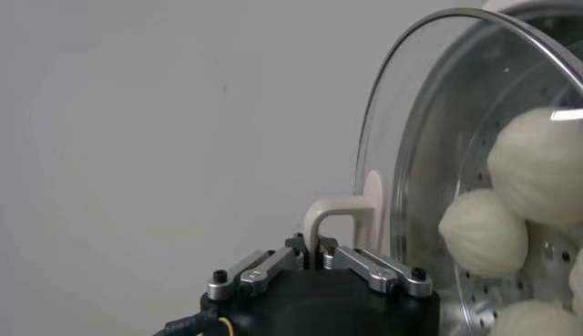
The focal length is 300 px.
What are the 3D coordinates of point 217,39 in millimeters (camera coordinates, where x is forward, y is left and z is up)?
(496, 123, 220)

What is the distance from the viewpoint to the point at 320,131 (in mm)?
503

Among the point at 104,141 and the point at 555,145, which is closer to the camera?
the point at 555,145

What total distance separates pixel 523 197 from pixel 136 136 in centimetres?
53.3

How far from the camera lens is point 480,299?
11.32 inches

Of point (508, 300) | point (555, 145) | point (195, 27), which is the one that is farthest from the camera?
point (195, 27)

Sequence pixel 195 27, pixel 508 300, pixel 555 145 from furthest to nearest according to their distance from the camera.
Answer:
pixel 195 27 > pixel 508 300 > pixel 555 145

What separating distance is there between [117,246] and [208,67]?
0.350m

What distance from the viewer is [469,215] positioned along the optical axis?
253 mm

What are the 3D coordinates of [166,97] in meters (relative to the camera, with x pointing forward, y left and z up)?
(0.507, 0.213, 0.128)

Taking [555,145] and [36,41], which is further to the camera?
[36,41]

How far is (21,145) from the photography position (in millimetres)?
523

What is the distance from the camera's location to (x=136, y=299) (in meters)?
0.536

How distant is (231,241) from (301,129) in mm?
227

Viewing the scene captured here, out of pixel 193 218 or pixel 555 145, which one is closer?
pixel 555 145

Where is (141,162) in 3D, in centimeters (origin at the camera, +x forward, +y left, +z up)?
(51.7, 25.9, 1.7)

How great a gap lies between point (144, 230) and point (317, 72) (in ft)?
1.321

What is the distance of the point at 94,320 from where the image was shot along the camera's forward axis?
540 mm

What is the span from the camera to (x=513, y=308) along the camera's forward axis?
0.688 feet

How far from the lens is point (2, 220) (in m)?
0.530

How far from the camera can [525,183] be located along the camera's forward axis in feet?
0.627

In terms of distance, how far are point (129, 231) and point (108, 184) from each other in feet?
0.292

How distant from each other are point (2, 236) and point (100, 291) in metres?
0.199
